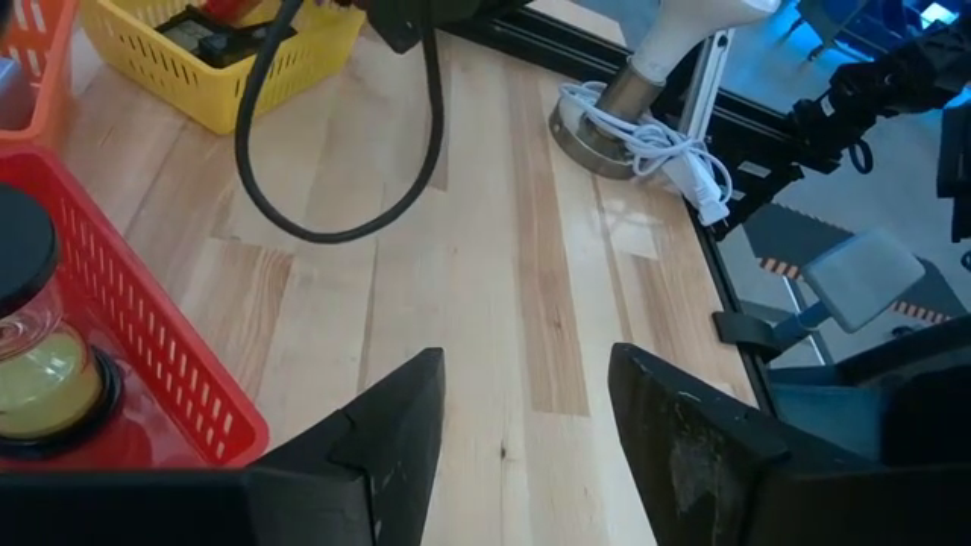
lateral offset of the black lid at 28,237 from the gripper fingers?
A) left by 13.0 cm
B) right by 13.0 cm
A
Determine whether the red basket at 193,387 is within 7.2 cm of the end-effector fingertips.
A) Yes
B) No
B
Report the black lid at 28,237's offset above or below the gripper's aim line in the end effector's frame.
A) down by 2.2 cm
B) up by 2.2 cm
B
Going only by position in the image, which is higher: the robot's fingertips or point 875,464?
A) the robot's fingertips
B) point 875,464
A
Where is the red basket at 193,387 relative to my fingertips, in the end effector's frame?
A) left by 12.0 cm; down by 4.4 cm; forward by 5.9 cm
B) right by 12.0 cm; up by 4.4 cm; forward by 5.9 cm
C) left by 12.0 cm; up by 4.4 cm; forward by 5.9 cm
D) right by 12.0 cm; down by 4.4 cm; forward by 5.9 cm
A
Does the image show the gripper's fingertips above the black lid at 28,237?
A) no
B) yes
A
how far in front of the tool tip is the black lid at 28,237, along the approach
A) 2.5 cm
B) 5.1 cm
A
